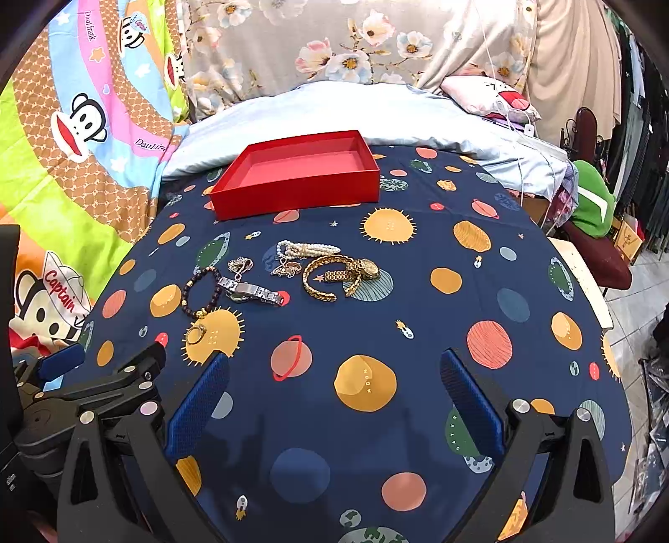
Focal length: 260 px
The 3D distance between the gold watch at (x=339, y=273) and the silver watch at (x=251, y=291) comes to 4 inches.
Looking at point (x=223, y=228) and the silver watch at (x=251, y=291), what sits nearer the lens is the silver watch at (x=251, y=291).
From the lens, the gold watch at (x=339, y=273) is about 10 inches away.
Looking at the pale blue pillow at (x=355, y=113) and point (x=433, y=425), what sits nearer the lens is point (x=433, y=425).
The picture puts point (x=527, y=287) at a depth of 9 inches.
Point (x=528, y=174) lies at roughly 19 inches from the camera.
